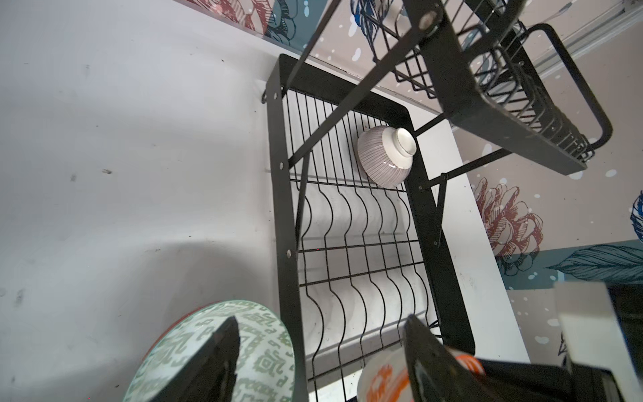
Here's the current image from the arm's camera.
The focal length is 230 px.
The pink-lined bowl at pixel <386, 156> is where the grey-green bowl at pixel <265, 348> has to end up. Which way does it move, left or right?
right
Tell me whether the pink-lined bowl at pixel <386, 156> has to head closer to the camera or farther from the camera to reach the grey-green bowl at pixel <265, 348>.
closer
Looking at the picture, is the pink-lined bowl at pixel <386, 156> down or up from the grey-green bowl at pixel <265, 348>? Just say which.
up
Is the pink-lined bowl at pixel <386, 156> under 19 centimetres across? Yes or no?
yes
